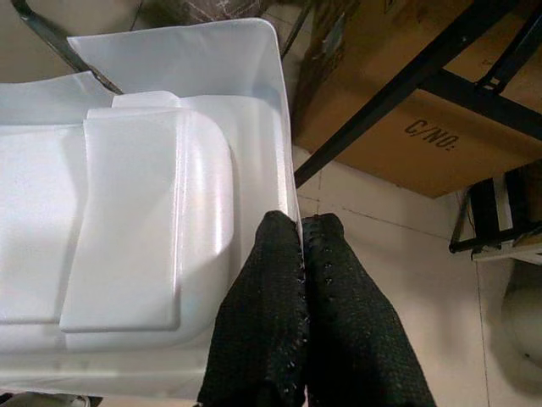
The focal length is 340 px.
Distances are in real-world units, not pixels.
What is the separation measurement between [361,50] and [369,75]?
0.152ft

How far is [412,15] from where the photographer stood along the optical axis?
19.70 inches

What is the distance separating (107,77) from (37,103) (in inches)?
1.13

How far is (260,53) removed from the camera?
4.68 inches

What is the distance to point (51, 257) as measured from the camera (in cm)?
10.3

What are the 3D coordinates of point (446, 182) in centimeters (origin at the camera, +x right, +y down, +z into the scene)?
(45.9, -4.5, 88.7)

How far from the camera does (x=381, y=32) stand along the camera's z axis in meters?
0.550

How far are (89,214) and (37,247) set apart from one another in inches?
0.82

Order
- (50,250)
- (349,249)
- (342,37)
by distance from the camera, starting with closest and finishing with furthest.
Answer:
(349,249) → (50,250) → (342,37)

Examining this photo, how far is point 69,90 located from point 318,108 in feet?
2.149

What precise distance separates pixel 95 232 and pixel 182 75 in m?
0.065

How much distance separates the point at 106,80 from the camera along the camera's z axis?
126 millimetres

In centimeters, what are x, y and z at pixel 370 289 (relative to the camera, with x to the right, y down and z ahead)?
(1.9, 1.7, 6.5)

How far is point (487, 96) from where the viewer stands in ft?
1.434

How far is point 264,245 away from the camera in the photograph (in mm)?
72

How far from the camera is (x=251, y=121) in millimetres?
130

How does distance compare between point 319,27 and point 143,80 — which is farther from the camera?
point 319,27

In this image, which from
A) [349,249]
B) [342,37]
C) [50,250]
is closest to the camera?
[349,249]

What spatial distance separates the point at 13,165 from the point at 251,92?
9.0 centimetres

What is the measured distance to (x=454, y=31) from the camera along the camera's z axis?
0.360 m

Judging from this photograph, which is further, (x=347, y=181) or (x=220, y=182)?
(x=347, y=181)

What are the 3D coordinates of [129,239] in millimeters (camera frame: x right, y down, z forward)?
(-40, 11, 97)

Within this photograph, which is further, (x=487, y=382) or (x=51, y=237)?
(x=487, y=382)
